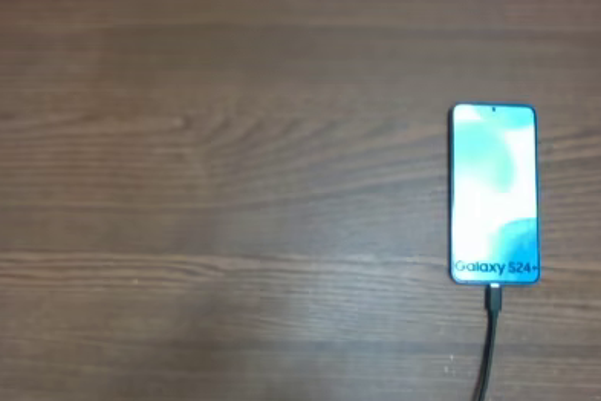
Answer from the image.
### what length is the phone
approx. 6 inches

### For the phone, is its width over 2 inches?
yes

### What's the depth of the phone in this frame?
approx. 17 inches

